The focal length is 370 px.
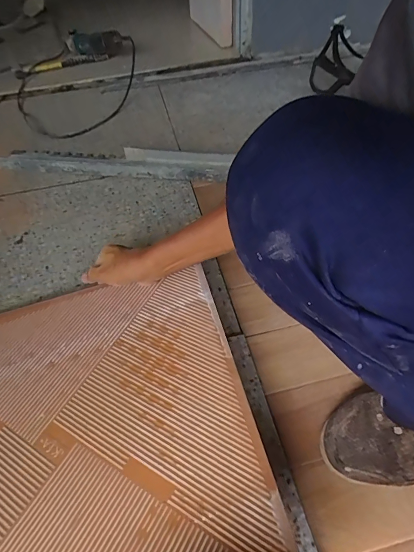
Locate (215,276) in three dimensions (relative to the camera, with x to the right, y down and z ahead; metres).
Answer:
(0.016, 0.000, 0.675)

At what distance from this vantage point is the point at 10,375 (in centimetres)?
52.4

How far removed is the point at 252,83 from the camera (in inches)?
46.16

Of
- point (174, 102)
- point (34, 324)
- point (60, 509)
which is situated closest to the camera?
point (60, 509)

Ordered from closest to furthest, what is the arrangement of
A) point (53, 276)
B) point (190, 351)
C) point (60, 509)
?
1. point (60, 509)
2. point (190, 351)
3. point (53, 276)

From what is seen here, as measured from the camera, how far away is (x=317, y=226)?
223 mm

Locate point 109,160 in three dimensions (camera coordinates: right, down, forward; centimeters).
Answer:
(-23.3, -27.6, 88.4)

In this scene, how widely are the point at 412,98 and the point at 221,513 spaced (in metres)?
0.42

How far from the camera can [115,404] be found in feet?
1.57

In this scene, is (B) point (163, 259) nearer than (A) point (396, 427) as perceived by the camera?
No

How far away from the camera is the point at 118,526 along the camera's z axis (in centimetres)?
39.4

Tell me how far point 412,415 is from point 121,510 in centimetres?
33.3

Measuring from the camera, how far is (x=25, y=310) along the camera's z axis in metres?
0.60

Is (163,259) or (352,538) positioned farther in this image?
(163,259)

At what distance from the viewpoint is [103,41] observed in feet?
4.16

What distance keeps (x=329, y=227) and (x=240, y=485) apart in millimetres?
315

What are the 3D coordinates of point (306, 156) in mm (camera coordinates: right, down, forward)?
(59, -71, 218)

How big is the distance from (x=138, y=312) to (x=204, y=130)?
622 millimetres

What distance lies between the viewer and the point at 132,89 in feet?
3.83

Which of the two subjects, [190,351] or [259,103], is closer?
[190,351]

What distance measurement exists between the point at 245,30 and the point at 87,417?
136.5 centimetres

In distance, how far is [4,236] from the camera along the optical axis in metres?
0.76

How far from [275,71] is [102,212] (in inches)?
32.49
